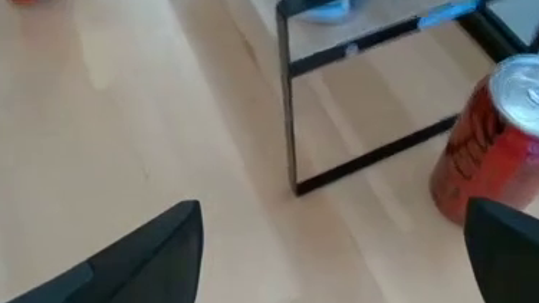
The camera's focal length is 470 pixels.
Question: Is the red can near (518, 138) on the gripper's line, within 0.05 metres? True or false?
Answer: False.

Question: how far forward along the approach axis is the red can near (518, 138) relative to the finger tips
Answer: Close to 0.133 metres.

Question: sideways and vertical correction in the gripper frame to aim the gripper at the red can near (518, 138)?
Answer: Go 0.110 metres right and 0.024 metres down.

